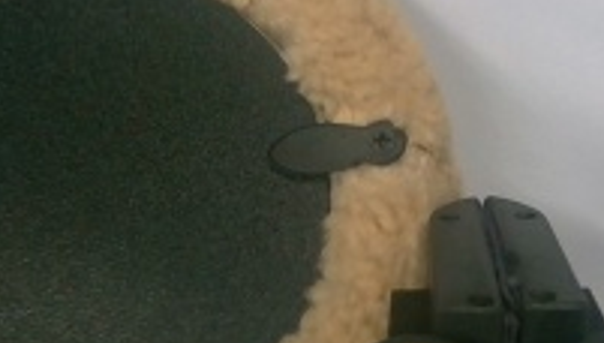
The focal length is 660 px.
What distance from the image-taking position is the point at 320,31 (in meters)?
0.145

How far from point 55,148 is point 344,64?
0.068 metres

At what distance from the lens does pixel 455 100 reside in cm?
14.9

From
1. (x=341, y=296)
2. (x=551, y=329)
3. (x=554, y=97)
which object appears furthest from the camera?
(x=554, y=97)

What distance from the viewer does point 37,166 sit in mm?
160

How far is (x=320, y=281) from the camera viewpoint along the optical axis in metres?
0.122

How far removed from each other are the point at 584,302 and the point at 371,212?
53 mm

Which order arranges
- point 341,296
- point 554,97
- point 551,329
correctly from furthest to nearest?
point 554,97 > point 341,296 > point 551,329

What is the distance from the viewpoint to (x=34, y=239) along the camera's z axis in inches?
5.94

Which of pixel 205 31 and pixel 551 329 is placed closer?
pixel 551 329

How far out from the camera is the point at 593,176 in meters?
0.135

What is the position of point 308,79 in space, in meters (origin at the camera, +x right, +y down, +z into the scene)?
(0.002, -0.020, 0.144)

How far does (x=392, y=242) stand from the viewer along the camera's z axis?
0.116 metres

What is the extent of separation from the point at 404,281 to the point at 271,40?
0.066 meters

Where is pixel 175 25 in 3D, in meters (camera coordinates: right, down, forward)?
(-0.028, -0.033, 0.160)

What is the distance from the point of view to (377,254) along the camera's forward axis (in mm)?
116

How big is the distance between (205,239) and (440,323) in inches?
2.73

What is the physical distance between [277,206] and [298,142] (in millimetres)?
14

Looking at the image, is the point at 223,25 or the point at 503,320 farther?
the point at 223,25

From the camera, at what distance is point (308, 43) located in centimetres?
14.5

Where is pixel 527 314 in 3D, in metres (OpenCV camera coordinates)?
(0.027, 0.017, 0.074)
